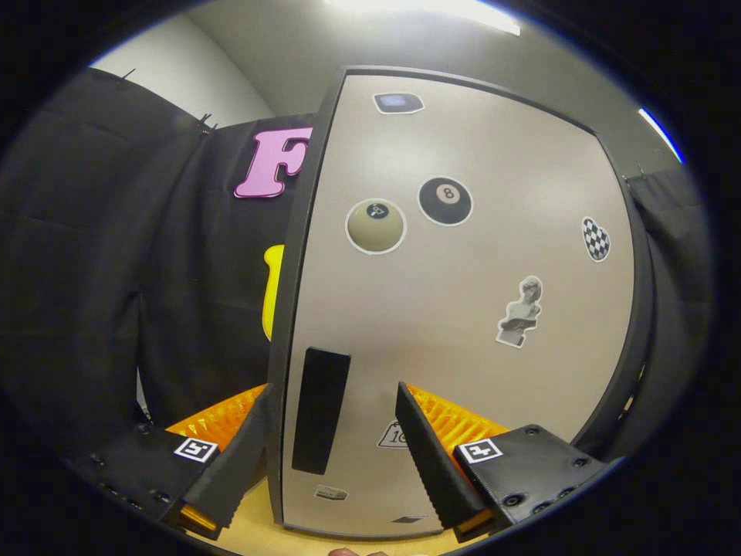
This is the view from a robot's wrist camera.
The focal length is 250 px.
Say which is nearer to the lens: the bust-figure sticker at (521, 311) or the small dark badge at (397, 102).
It's the bust-figure sticker.
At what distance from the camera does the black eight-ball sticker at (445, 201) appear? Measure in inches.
Around 6.8 in.
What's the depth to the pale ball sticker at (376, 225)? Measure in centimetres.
About 18.0 cm from the camera.
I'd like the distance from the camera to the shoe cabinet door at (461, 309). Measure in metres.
Its depth is about 0.167 m.
